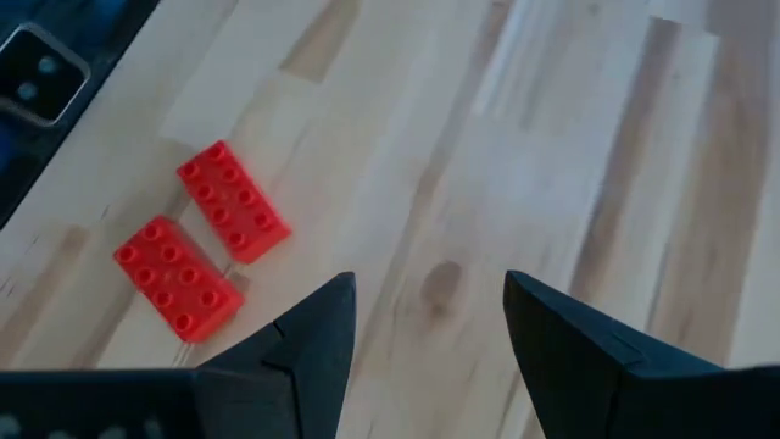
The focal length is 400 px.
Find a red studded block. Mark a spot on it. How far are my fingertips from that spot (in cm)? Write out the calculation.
Where the fingertips would meet: pixel (435, 288), depth ≈ 10.9 cm
Red studded block: pixel (193, 296), depth ≈ 19.7 cm
Forward = object depth - fingertip depth = 19.7 - 10.9 = 8.8 cm
Right of the fingertips ≈ -11.3 cm
Down from the fingertips ≈ 2.0 cm
Distance = sqrt(forward^2 + right^2 + down^2) = sqrt(8.8^2 + (-11.3)^2 + 2.0^2) = 14.5 cm
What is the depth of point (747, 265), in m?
0.21
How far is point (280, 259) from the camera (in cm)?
22.1
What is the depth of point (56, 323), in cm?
21.4
